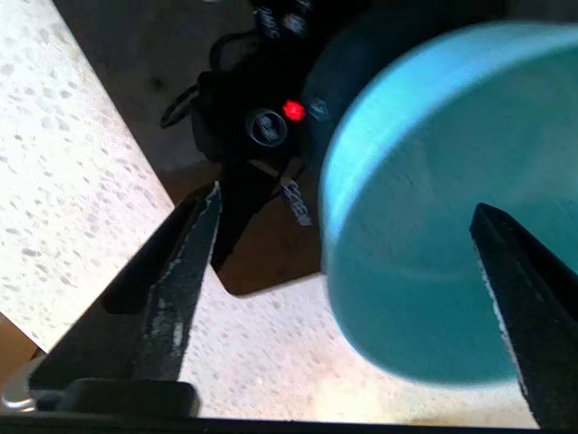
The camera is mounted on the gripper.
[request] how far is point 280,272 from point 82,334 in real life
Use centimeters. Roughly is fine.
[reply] distance from point 82,334 to point 280,272 is roughly 11 centimeters
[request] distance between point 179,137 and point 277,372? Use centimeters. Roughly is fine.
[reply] Measured in 3D, the distance from point 179,137 to point 277,372 is 15 centimeters.
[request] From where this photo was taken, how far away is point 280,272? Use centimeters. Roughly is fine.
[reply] The camera depth at point 280,272 is 18 centimeters.
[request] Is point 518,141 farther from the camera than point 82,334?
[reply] yes
